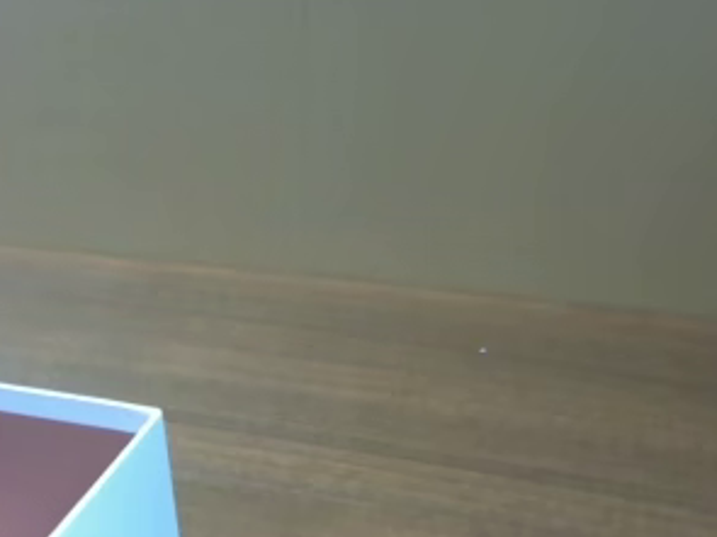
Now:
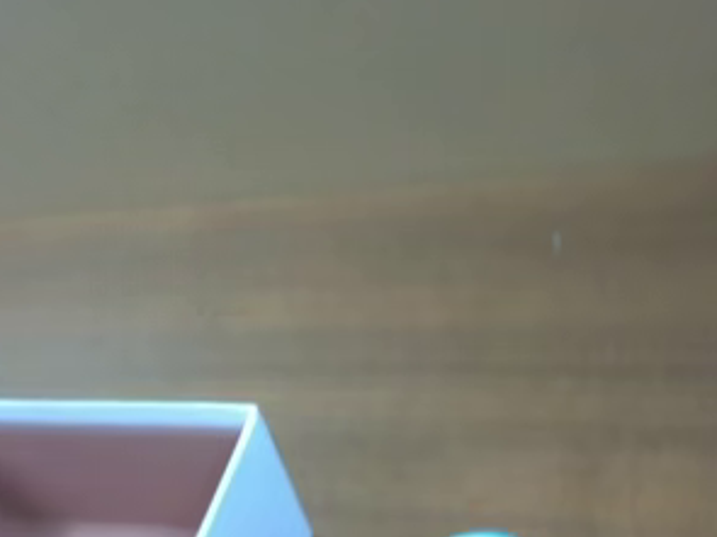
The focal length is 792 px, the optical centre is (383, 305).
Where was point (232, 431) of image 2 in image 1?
[126, 431]
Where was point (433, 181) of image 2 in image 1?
[373, 280]
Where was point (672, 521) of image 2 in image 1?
out of view
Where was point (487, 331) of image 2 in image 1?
[403, 417]
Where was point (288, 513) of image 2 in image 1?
out of view
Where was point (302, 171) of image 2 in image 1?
[247, 246]
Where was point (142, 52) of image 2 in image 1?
[117, 98]
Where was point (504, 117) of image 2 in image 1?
[452, 231]
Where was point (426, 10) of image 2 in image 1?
[399, 115]
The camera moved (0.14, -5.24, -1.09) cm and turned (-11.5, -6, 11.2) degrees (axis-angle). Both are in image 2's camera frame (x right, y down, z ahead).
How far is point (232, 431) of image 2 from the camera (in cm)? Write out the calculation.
Same point in image 1: (126, 431)
Lens distortion: small
Without the rotation = (126, 431) rotated by (11.5, 6, -11.2) degrees = (231, 308)
Parallax in y = 308 − 431 = -123 px
Pixels from centre = 308 − 305 = 3 px
Depth = (focal length × move down − pixels from centre × move ahead) / parallax = (792 × (-5.24) − 3 × (-1.09)) / (-123) = (-4150.08 − (-3.27)) / (-123) = -4146.81 / (-123) = 33.7 cm
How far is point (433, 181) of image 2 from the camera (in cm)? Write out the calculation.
Same point in image 1: (373, 280)
Lens distortion: small
Without the rotation = (373, 280) rotated by (11.5, 6, -11.2) degrees = (436, 112)
Parallax in y = 112 − 181 = -69 px
Pixels from centre = 112 − 305 = -193 px
Depth = (focal length × move down − pixels from centre × move ahead) / parallax = (792 × (-5.24) − (-193) × (-1.09)) / (-69) = (-4150.08 − 210.37) / (-69) = -4360.45 / (-69) = 63.2 cm
